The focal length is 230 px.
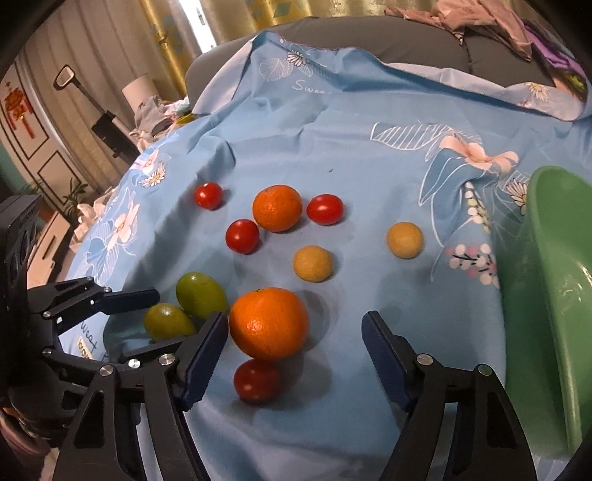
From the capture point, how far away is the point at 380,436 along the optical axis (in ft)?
0.24

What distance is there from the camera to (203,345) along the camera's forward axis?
3.34 inches

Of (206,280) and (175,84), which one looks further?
(175,84)

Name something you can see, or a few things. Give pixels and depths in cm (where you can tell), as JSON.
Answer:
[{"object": "green bowl", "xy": [547, 296]}, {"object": "red tomato", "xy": [255, 380], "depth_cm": 10.8}]

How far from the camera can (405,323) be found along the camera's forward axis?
0.405 ft

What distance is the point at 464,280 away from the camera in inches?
4.11

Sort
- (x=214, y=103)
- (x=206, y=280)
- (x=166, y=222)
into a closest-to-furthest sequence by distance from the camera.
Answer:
1. (x=206, y=280)
2. (x=166, y=222)
3. (x=214, y=103)

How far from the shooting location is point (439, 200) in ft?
0.52

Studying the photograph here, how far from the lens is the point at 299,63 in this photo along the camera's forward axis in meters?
0.38

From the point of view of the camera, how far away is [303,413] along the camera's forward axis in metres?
0.10

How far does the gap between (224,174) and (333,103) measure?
0.24 metres

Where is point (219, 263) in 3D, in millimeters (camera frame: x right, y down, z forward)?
(-66, 8, 194)

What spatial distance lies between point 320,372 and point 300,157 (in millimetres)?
226

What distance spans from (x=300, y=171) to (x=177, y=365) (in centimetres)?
22.5

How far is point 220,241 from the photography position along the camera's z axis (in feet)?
0.69

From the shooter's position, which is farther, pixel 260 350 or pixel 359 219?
pixel 359 219

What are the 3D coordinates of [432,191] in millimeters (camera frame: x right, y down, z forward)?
(120, -54, 168)

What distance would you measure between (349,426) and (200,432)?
81mm
